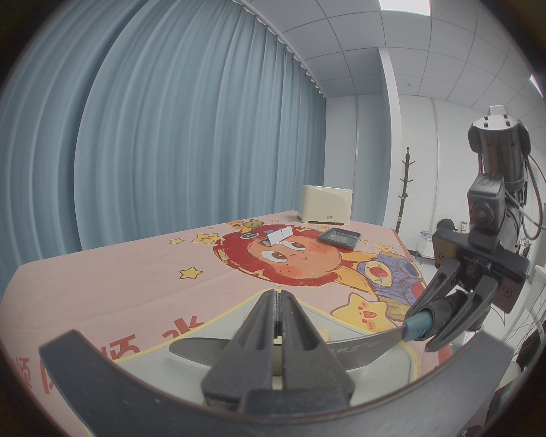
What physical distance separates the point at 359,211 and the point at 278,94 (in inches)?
89.54

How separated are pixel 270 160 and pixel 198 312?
4.782 ft

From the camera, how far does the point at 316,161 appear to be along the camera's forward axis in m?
2.378

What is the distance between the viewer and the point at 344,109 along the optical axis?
2.313 m

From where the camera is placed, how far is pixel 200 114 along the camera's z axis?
77.9 cm

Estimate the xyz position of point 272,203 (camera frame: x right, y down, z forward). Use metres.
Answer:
(-0.008, -0.155, 1.574)

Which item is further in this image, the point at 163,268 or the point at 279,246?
the point at 279,246

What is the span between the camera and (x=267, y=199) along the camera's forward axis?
4.936 ft

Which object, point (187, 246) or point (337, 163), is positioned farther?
point (337, 163)

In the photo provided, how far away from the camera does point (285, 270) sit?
0.819 ft

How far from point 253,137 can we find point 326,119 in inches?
87.97

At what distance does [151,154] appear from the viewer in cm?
61.7

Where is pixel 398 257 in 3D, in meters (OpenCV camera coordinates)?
(0.324, 0.101, 0.305)

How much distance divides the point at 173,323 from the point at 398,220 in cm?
261.3

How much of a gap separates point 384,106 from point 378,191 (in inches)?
61.37

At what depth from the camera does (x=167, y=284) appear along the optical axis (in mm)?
174

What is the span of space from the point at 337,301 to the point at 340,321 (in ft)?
0.121

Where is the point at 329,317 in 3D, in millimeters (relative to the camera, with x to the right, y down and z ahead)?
(65, 115, 144)

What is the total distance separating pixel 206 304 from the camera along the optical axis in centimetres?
15.5

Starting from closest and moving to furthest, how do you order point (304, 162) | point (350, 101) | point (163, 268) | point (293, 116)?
1. point (163, 268)
2. point (293, 116)
3. point (304, 162)
4. point (350, 101)

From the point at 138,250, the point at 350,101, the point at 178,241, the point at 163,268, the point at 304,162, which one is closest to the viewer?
the point at 163,268

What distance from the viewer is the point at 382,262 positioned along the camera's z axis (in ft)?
0.919
